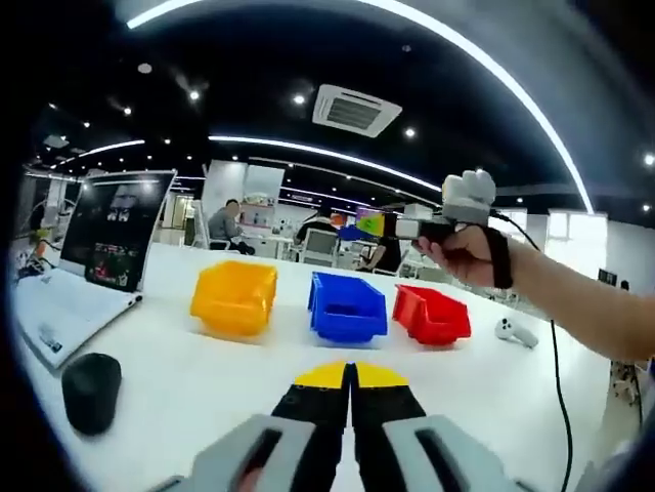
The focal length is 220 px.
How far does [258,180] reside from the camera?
372.3cm

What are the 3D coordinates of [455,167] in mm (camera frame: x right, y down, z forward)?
(2136, -1830, 3389)

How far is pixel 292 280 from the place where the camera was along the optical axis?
0.677 m

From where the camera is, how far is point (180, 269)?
1.650ft

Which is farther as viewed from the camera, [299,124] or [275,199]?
[275,199]

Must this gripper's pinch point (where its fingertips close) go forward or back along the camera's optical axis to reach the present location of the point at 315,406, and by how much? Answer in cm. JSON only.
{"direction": "back", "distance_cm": 5.5}

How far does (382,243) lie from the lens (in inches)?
102.17

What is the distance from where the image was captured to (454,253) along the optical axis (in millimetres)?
241

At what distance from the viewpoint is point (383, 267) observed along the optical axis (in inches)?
103.28

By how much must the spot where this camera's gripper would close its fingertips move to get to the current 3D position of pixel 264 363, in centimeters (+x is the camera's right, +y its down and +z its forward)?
(-9.0, 6.6, 9.9)

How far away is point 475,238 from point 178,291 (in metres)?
0.520

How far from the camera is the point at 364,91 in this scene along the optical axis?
5.714 ft

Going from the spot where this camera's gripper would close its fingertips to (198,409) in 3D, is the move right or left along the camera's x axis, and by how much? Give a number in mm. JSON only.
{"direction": "left", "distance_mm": 120}

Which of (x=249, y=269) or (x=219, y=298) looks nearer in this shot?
(x=219, y=298)

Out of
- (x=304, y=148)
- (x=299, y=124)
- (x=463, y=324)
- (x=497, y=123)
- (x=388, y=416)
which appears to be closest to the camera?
(x=388, y=416)

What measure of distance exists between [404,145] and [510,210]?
3.286 meters

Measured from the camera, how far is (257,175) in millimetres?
3719

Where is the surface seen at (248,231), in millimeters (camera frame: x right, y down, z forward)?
(-1721, -604, 3627)

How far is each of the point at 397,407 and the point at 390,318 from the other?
1.409ft

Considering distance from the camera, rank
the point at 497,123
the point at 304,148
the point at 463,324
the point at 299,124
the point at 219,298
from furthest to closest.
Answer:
1. the point at 304,148
2. the point at 299,124
3. the point at 497,123
4. the point at 463,324
5. the point at 219,298

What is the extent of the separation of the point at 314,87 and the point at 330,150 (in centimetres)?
173.8

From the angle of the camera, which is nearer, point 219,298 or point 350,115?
point 219,298

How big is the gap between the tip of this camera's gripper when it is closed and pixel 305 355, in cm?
16.5

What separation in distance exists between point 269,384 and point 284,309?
9.24 inches

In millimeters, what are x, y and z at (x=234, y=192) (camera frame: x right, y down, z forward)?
(-2538, -1694, 4414)

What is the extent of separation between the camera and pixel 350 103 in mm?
1892

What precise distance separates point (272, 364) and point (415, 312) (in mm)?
269
